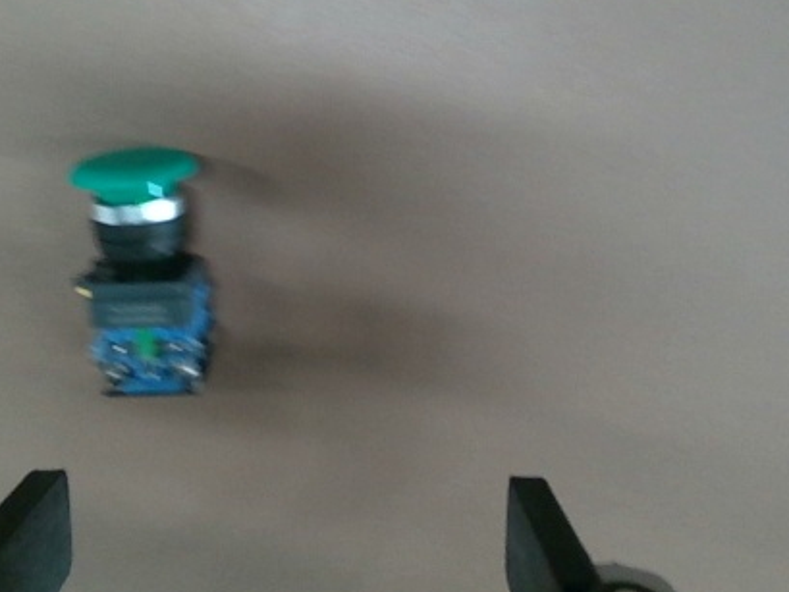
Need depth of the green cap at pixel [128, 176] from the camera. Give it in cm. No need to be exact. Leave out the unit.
22
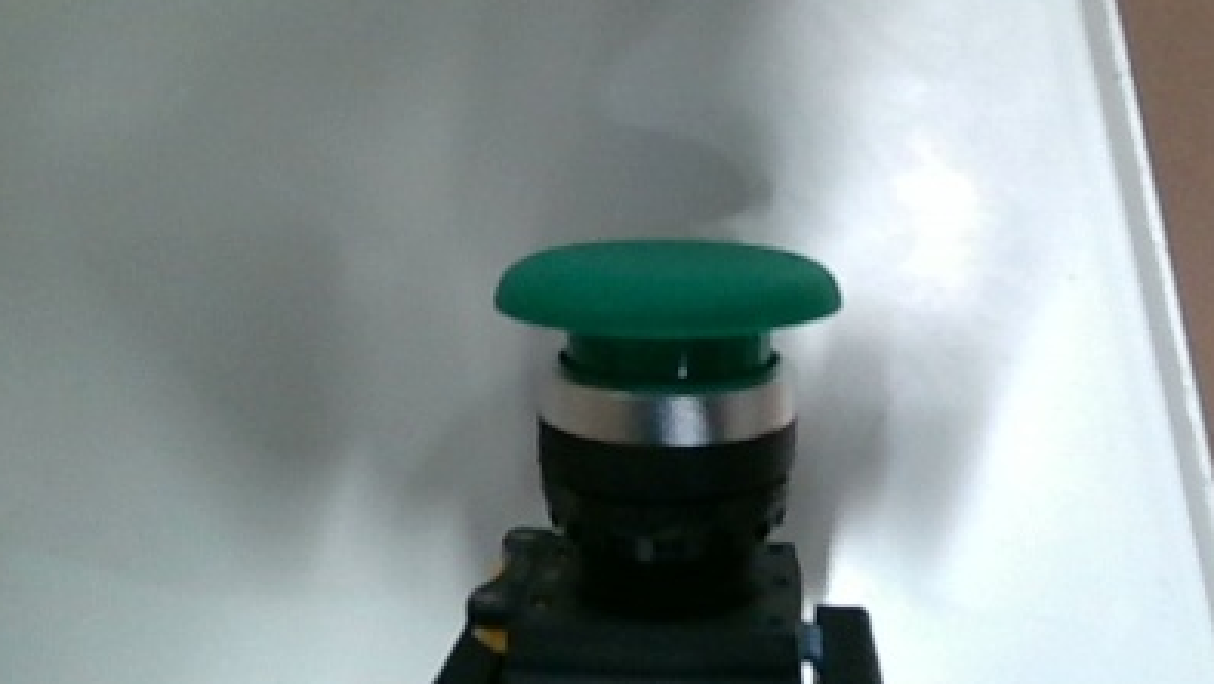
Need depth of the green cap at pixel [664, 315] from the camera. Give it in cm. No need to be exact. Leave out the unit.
13
